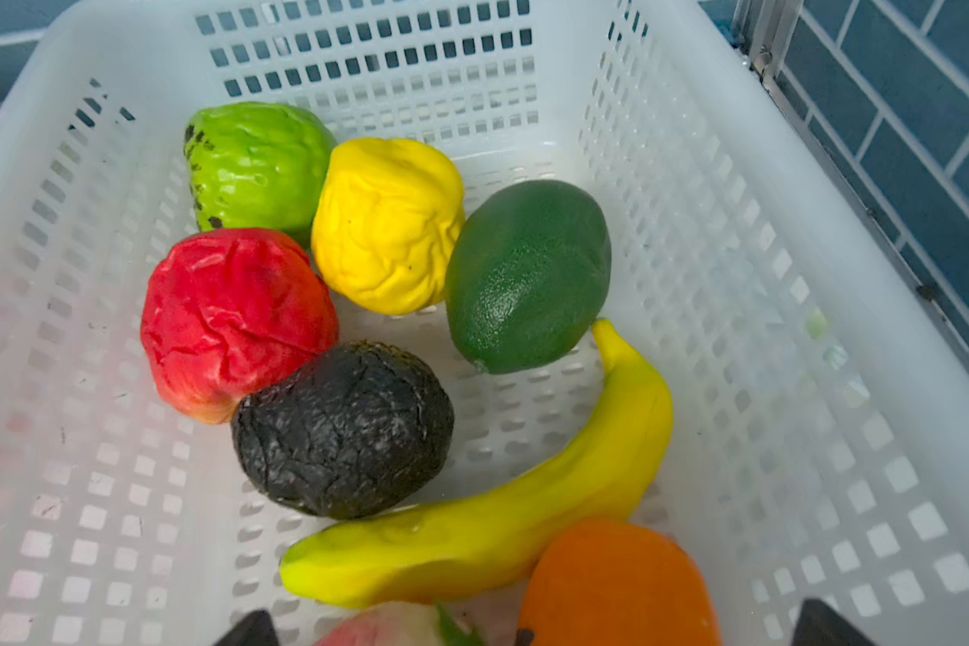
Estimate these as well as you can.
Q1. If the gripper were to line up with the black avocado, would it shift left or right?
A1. From what I can see, left.

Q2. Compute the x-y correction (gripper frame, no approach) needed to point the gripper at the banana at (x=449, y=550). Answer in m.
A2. You'd move 0.024 m to the left and 0.048 m down.

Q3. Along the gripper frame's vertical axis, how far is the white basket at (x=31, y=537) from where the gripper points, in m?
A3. Move 0.029 m down.

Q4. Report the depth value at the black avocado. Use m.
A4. 0.170 m from the camera.

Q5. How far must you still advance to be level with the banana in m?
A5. 0.059 m along the approach axis.

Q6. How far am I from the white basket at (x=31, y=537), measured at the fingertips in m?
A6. approx 0.153 m

